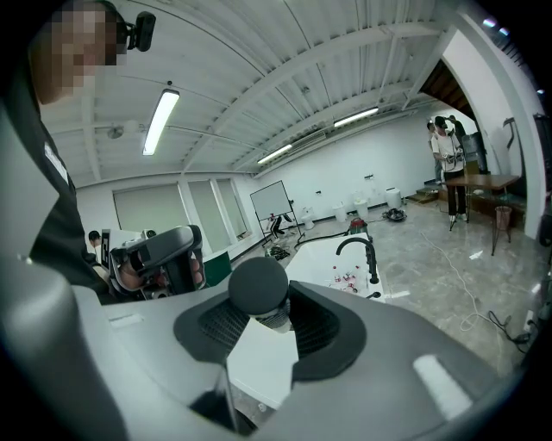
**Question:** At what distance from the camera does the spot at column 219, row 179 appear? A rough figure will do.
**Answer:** 4.3m

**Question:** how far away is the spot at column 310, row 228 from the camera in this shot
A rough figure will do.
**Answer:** 4.5m

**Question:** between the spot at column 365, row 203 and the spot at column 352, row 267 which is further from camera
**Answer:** The spot at column 365, row 203

